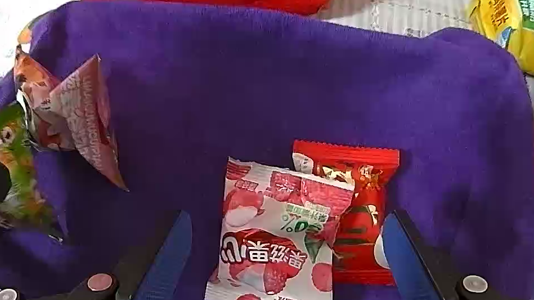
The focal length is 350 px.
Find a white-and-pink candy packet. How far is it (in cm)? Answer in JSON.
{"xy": [275, 248], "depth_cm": 14.4}
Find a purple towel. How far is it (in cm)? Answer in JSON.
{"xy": [281, 80], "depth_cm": 20.8}
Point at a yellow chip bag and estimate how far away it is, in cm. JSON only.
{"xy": [522, 8], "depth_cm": 17.8}
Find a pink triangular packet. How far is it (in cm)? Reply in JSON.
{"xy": [85, 114], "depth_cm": 16.0}
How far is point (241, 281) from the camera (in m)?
0.15
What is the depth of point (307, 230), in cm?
14.5
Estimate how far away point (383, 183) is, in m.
0.17
